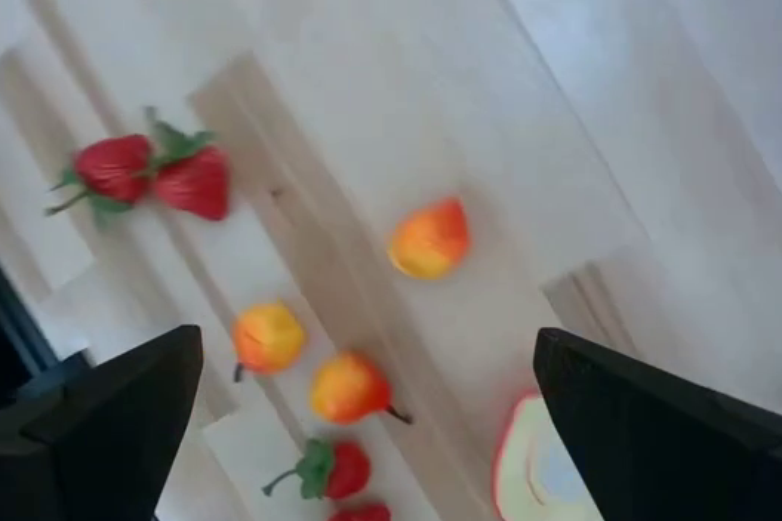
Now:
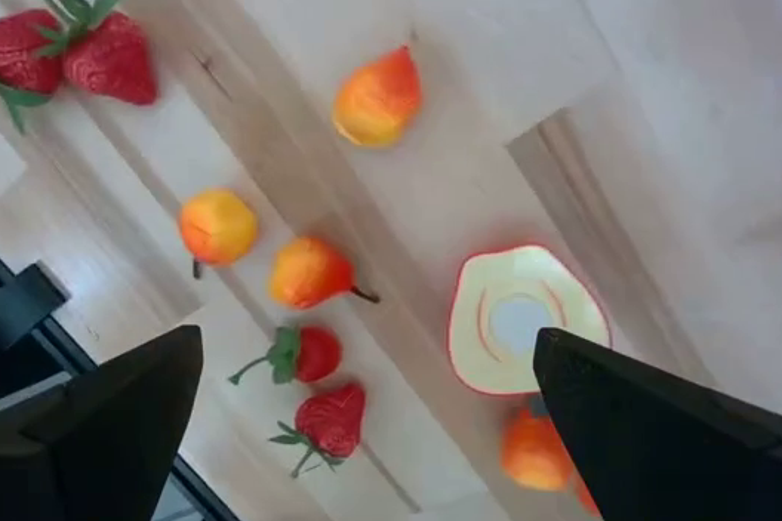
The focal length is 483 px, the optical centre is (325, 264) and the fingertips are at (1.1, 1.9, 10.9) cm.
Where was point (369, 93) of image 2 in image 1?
[422, 234]
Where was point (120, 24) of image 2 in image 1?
[211, 156]
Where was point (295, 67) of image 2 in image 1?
[356, 204]
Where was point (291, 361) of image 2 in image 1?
[321, 477]
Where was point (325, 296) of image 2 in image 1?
[362, 414]
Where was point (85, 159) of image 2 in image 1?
[151, 261]
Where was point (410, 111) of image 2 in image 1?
[458, 252]
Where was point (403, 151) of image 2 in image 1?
[449, 286]
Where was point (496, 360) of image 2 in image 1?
[540, 503]
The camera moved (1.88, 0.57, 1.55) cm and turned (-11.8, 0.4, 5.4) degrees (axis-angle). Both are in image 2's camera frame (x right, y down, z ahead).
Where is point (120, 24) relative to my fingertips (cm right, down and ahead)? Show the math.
Same point in image 1: (211, 156)
Lens distortion: small
Corrected for the turn = (211, 156) rotated by (11.8, -0.4, -5.4) degrees = (184, 57)
Disparity in x = 184 - 120 = 64 px
Pixels from centre = 184 - 325 = -141 px
Depth = (focal length · move right - pixels from centre · move ahead) / disparity = (483 · 1.88 - (-141) · 1.55) / 64 = (908.04 - (-218.55)) / 64 = 1126.59 / 64 = 17.6 cm
Right of the camera = (x - centre x) · depth / focal length = (120 - 325) · 17.6 / 483 = -7.5 cm
Down from the camera = (y - centre y) · depth / focal length = (24 - 264) · 17.6 / 483 = -8.7 cm
From the fingertips = (right, down, depth) - fingertips = (-7.5, -8.7, 17.6) - (1.1, 1.9, 10.9) = (-8.6, -10.6, 6.7) cm
Is that point where the fingertips would close? no
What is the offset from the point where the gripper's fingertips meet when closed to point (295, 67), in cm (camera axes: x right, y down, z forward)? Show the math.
Same point in image 1: (356, 204)
Lens distortion: small
Corrected for the turn = (356, 204) rotated by (11.8, -0.4, -5.4) degrees = (343, 96)
Disparity in x = 343 - 295 = 48 px
Pixels from centre = 343 - 325 = 18 px
Depth = (focal length · move right - pixels from centre · move ahead) / disparity = (483 · 1.88 - 18 · 1.55) / 48 = (908.04 - 27.9) / 48 = 880.14 / 48 = 18.3 cm
Right of the camera = (x - centre x) · depth / focal length = (295 - 325) · 18.3 / 483 = -1.1 cm
Down from the camera = (y - centre y) · depth / focal length = (67 - 264) · 18.3 / 483 = -7.5 cm
From the fingertips = (right, down, depth) - fingertips = (-1.1, -7.5, 18.3) - (1.1, 1.9, 10.9) = (-2.2, -9.4, 7.4) cm
Is that point where the fingertips would close? no
